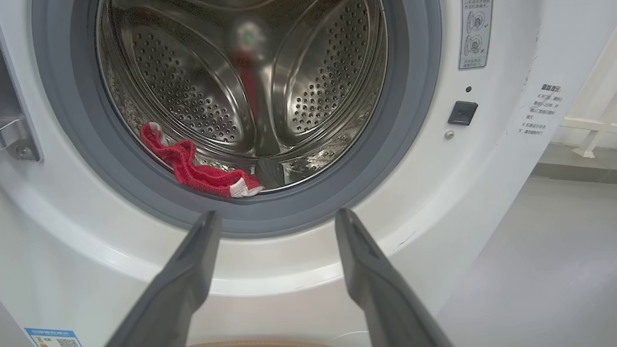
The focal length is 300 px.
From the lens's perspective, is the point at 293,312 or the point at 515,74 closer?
the point at 515,74

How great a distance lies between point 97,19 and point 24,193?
0.18 meters

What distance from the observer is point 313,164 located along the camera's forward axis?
368 mm

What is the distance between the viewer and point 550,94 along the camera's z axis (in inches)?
10.60

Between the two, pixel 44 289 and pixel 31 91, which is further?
pixel 44 289

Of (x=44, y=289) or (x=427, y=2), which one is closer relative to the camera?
(x=427, y=2)

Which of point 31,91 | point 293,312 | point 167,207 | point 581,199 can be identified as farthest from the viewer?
point 581,199

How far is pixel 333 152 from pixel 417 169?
94 mm

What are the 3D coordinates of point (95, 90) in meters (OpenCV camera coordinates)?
(-0.200, -0.078, 0.255)

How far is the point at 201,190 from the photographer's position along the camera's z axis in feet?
1.16

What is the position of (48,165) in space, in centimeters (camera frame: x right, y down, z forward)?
(-24.3, -0.7, 24.7)

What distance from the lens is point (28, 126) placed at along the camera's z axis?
0.22m

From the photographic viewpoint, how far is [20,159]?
23.6cm

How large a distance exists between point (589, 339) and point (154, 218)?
34.79 inches

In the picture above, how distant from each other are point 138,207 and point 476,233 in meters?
0.37

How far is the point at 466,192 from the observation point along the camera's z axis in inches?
12.56

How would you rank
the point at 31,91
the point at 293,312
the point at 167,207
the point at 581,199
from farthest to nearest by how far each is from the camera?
the point at 581,199, the point at 293,312, the point at 167,207, the point at 31,91

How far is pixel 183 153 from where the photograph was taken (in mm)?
356

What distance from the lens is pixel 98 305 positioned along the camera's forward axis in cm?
34.3

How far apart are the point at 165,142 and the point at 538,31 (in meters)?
0.39

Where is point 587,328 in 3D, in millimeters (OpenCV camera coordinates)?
(606, 337, 672)

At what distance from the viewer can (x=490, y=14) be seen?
0.24 meters

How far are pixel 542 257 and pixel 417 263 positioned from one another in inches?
27.84
